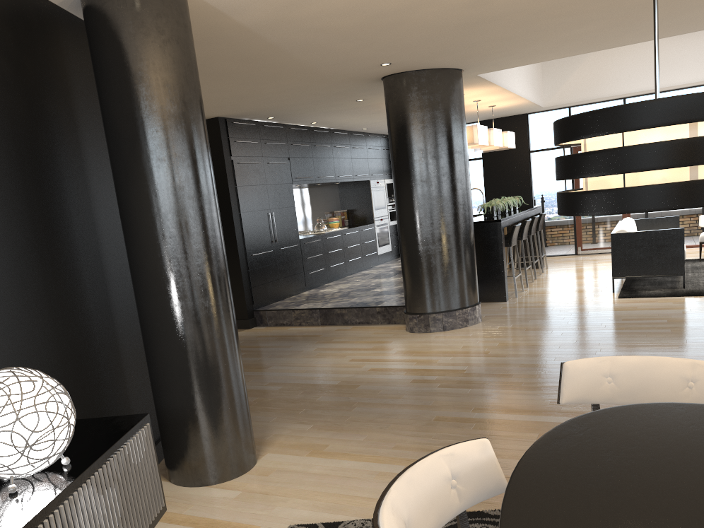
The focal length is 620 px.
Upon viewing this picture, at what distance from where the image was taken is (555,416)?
3.99m

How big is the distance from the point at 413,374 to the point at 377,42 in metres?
2.74

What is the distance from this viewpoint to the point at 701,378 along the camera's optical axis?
88.3 inches

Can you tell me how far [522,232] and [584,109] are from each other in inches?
157

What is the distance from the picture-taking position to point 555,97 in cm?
1133

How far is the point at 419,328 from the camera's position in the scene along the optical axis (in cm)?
686

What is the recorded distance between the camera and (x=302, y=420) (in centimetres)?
445

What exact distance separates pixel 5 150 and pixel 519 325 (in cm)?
525

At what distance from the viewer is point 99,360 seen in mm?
3393

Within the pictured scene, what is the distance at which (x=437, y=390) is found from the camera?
4799 millimetres

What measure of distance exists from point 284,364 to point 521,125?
797cm

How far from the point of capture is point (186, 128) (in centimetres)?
341

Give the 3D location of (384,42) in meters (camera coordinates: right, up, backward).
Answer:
(0.26, 1.78, -5.22)

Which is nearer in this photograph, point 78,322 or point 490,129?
point 78,322

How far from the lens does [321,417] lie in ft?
14.7

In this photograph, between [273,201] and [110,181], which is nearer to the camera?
[110,181]

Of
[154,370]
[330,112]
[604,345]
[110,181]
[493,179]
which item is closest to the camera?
[154,370]

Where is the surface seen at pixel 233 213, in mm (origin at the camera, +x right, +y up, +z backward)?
(-1530, 651, -8152)

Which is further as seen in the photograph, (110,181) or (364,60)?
(364,60)

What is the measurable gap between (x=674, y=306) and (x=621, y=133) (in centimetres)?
593

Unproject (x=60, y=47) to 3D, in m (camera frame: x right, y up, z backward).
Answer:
(-1.57, 1.16, -3.47)

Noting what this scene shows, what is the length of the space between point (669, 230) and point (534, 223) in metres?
2.31

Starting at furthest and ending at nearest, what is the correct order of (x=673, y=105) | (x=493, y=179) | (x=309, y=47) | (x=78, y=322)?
(x=493, y=179), (x=309, y=47), (x=78, y=322), (x=673, y=105)
